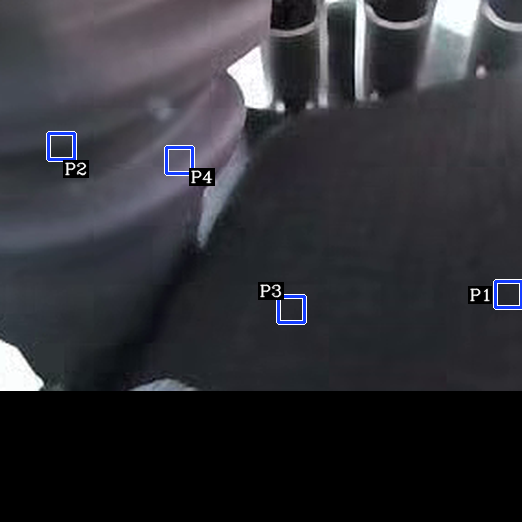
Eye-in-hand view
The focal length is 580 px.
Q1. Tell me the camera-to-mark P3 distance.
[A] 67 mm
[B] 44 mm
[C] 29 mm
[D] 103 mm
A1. [A] 67 mm

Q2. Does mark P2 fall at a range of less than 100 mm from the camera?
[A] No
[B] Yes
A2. [B] Yes

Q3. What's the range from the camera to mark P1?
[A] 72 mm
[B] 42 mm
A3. [A] 72 mm

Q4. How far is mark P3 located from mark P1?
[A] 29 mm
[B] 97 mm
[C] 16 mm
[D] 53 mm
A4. [A] 29 mm

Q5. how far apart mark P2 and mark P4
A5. 13 mm.

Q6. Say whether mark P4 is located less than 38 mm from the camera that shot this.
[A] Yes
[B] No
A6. [B] No

